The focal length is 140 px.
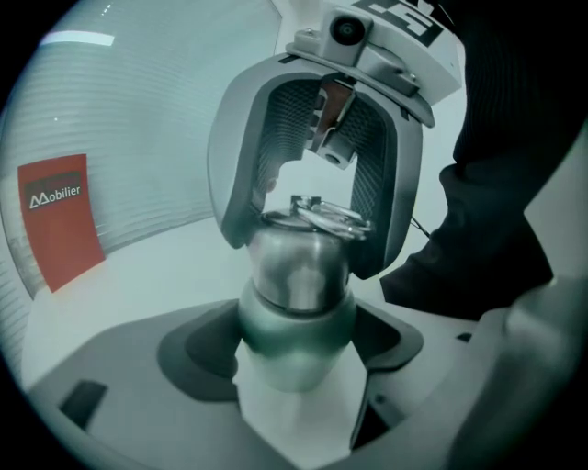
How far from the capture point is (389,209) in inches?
2.66

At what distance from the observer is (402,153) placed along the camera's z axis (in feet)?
0.20

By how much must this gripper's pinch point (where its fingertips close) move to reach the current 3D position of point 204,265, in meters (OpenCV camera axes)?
(-0.192, 0.012, 0.140)

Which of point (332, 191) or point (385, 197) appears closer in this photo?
point (385, 197)

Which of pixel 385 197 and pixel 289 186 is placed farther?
pixel 289 186

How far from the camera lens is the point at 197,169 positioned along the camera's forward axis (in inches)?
17.15

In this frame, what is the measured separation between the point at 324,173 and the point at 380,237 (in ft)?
3.01

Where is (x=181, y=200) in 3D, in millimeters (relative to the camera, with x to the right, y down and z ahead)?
(-410, -121, 413)

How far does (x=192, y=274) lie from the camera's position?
8.59 inches

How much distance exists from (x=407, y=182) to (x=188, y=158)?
60.3 cm

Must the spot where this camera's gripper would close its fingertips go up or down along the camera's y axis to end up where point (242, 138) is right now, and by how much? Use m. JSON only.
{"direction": "up", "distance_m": 0.100}

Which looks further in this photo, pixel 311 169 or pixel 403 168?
pixel 311 169

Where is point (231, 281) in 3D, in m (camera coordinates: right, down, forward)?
(-0.111, 0.084, 0.225)

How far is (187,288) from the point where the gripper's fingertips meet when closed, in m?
0.20

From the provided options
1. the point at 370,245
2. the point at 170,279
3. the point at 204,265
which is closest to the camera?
the point at 370,245

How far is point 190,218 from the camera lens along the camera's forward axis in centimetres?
47.0

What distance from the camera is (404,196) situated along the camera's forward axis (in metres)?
0.07

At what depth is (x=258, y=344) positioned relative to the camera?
60 millimetres

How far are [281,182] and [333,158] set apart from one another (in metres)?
0.87

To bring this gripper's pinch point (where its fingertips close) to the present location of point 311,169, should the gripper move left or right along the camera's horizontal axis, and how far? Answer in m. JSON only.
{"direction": "right", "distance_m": 0.108}

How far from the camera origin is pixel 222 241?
356 mm

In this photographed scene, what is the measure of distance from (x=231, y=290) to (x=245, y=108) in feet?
0.76

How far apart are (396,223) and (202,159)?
0.63 meters

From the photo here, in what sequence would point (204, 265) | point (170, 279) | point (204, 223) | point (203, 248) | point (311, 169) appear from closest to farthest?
point (170, 279) < point (204, 265) < point (203, 248) < point (204, 223) < point (311, 169)

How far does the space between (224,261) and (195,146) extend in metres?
0.45

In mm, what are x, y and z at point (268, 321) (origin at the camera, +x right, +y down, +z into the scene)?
(-12, 41, 58)

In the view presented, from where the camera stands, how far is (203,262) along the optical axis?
0.26 metres
